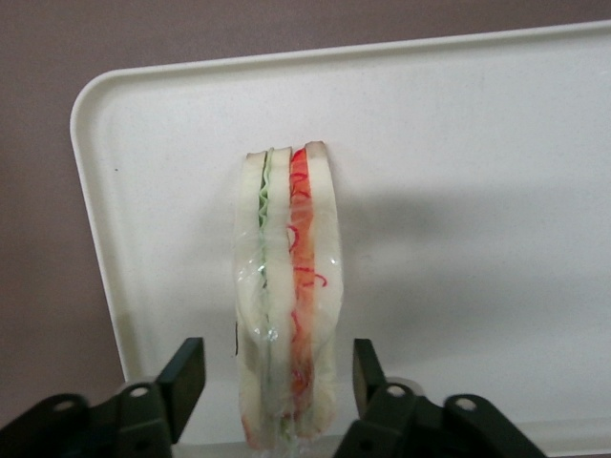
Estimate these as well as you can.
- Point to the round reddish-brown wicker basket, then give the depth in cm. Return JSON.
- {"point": null, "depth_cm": null}
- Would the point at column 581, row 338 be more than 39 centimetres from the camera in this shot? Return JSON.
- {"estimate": false}
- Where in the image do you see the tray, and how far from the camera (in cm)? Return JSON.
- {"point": [477, 191], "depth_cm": 22.2}
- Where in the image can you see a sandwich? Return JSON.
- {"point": [287, 287]}
